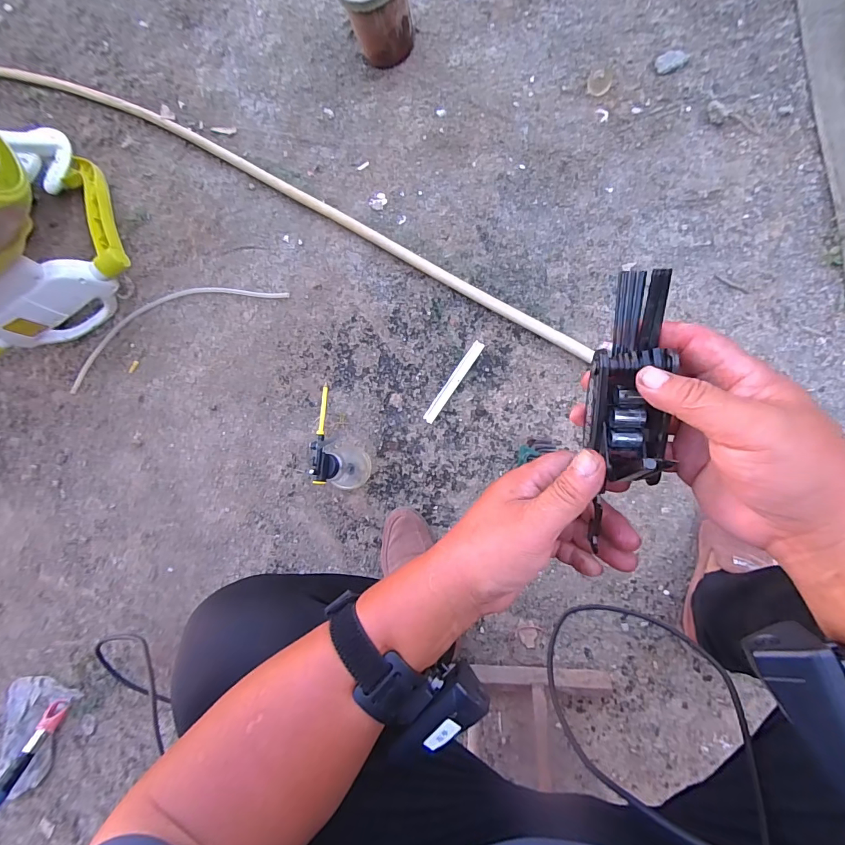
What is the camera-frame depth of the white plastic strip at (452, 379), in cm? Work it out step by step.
Edges: (481, 342), (425, 422)
Physical span across the view: about 17.7 cm
Span in the image = sqrt((481 - 425)^2 + (422 - 342)^2) = 98 px
Focal length: about 410 px
Distance = focal length * physical span / span in the image = 410 * 17.7 / 98 = 74.1 cm
